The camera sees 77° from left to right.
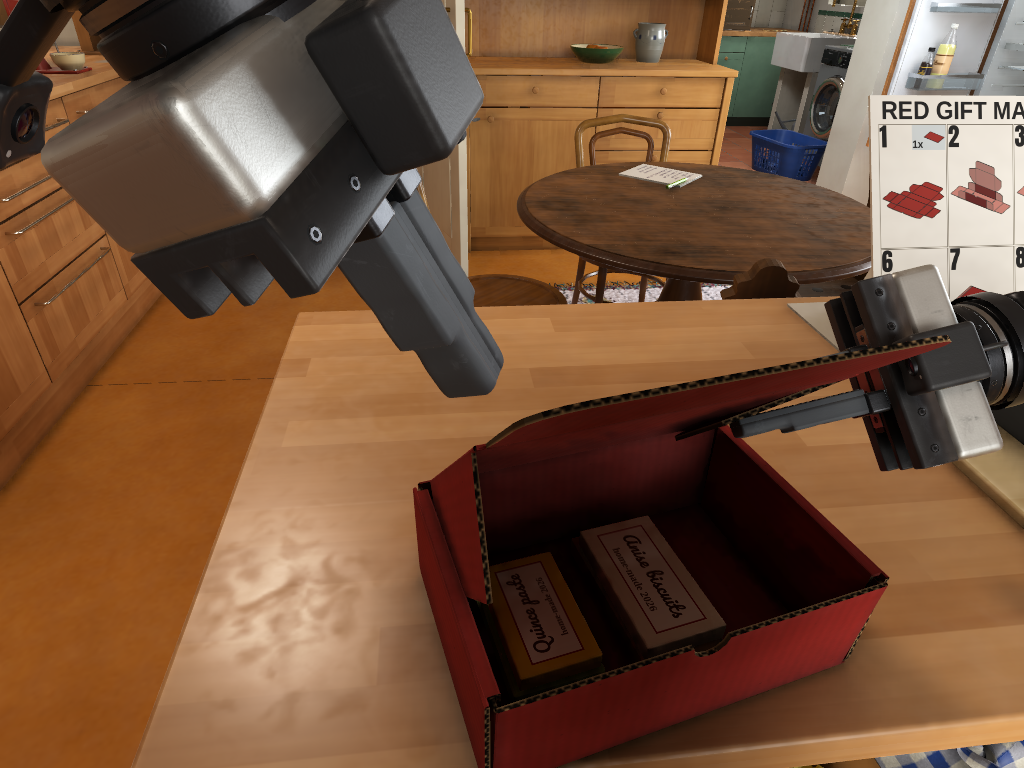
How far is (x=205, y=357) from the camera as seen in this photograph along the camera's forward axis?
2.42m

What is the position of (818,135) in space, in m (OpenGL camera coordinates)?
(2.421, 1.963, -5.044)

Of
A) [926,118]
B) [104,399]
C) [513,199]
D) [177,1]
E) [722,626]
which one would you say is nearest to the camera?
[177,1]

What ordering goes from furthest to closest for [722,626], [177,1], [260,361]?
[260,361] > [722,626] > [177,1]

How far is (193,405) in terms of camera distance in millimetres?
2151

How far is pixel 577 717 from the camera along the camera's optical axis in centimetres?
31.9

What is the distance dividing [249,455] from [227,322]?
2327 millimetres

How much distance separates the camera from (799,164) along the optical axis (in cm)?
468.0

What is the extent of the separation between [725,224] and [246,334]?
190.1 cm

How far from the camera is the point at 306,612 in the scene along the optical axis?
427 mm

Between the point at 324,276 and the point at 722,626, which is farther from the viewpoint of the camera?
the point at 722,626

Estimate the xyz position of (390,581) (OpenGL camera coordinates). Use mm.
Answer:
(-86, -139, -451)

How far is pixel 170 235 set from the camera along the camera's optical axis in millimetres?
140

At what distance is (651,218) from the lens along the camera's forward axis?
1.58m

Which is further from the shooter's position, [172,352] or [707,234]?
[172,352]

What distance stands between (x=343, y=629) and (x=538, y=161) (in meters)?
3.06

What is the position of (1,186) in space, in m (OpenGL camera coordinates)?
(-1.439, 0.557, -1.800)

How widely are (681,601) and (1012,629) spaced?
0.760 feet

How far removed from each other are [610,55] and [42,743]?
3269 mm

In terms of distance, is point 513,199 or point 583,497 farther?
point 513,199

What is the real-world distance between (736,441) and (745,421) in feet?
0.33

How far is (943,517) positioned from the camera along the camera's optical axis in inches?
20.42

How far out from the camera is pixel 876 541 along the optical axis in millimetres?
494
